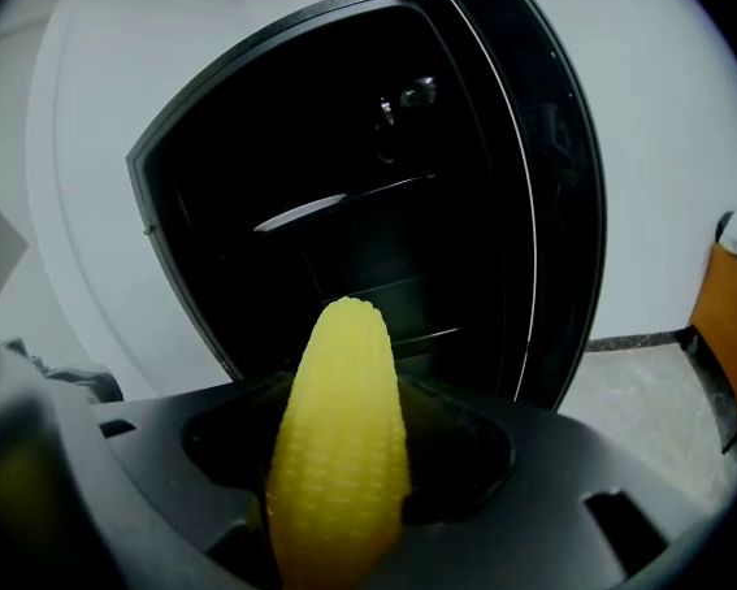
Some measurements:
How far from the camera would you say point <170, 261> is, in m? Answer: roughly 0.160 metres
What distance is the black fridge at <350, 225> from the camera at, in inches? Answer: roughly 17.1 inches
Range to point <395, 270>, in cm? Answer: roughly 47.4 centimetres
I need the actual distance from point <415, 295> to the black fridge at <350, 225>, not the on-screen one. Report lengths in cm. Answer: roughly 23.5 centimetres
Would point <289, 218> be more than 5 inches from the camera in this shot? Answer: yes
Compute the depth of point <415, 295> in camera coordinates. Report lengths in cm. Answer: roughly 49.4 centimetres
